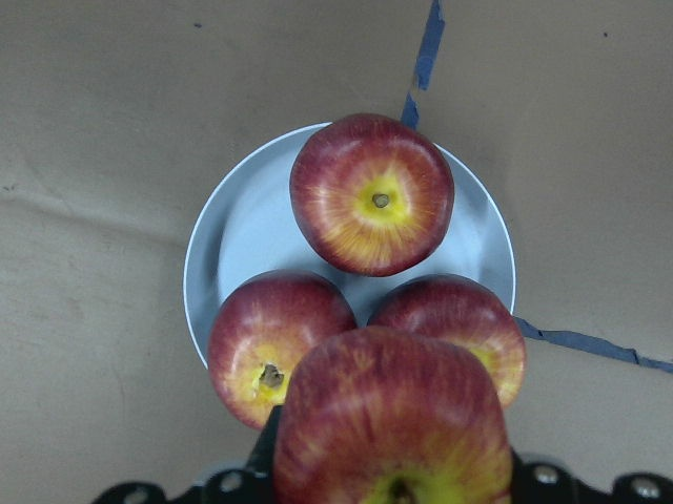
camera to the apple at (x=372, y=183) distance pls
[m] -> 0.214
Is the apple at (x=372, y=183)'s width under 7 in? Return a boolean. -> true
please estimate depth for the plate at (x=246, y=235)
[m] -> 0.282
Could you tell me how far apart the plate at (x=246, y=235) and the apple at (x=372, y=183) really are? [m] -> 0.098
